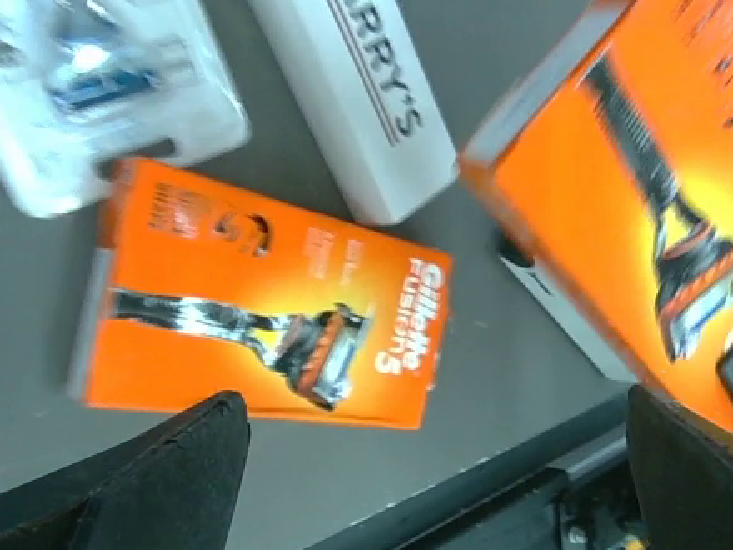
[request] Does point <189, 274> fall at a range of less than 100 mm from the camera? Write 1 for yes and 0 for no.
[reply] 0
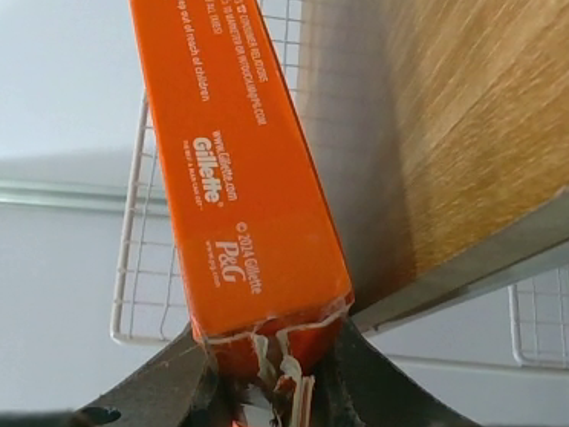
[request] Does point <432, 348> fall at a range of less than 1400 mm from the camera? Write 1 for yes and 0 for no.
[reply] 1
